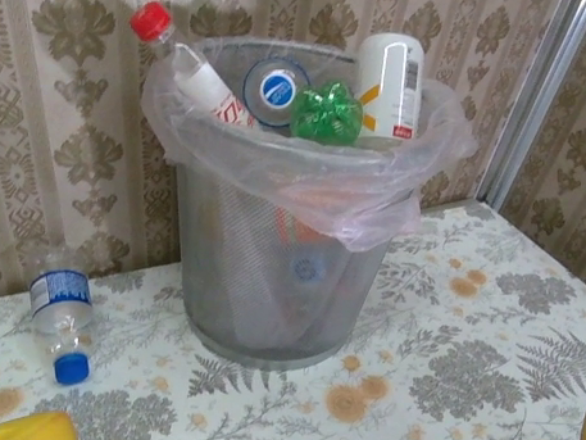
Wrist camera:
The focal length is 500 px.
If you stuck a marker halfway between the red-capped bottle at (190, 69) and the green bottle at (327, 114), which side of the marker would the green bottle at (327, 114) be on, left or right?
Right.
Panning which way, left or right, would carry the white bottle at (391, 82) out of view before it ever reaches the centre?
Left.
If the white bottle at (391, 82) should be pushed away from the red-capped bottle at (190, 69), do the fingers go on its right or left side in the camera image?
Left.
